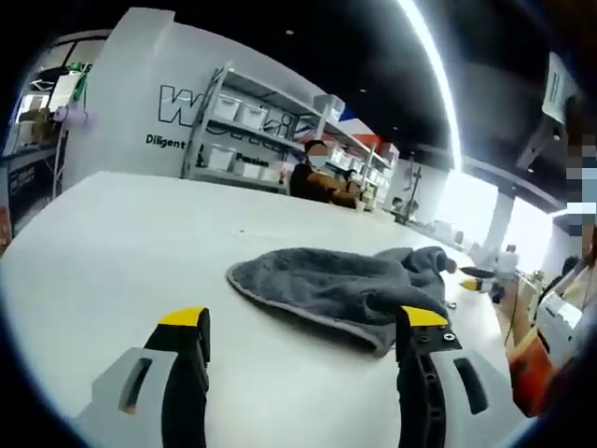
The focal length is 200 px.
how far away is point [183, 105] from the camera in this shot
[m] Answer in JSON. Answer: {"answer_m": 1.763}
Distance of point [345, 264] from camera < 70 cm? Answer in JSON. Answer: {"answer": true}
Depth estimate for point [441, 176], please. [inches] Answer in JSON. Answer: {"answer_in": 186.5}
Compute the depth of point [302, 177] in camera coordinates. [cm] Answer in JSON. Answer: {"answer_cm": 174.4}
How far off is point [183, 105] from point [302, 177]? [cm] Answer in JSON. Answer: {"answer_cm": 178.1}
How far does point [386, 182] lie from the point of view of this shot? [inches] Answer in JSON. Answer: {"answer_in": 187.1}
